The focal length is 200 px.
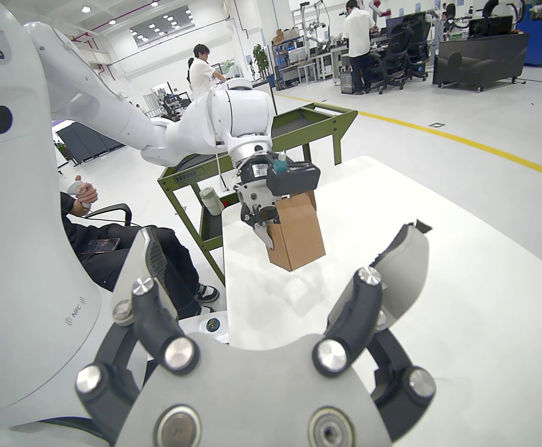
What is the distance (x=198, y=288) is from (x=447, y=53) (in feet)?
15.123

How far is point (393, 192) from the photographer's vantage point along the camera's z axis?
0.559m

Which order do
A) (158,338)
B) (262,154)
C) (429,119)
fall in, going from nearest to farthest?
(158,338) → (262,154) → (429,119)

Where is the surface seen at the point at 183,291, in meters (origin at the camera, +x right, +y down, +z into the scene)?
(-0.334, 0.325, 0.863)

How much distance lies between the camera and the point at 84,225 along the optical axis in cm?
94.1

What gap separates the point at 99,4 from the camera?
4.193m

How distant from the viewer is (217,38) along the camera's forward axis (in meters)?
5.318

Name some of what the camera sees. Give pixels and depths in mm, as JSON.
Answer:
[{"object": "carton", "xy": [297, 237], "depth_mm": 330}]

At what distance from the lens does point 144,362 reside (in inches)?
14.68

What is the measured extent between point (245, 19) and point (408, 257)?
289.59 inches

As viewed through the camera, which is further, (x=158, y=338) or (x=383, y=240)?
(x=383, y=240)

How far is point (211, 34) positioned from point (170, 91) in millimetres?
1898

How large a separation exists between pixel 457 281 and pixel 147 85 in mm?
7201

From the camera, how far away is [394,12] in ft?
13.691

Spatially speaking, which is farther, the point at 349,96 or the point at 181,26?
the point at 181,26

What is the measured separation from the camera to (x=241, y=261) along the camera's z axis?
0.554 metres

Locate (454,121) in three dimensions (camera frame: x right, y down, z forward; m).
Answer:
(2.141, -1.035, 2.049)

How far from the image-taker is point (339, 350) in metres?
0.056
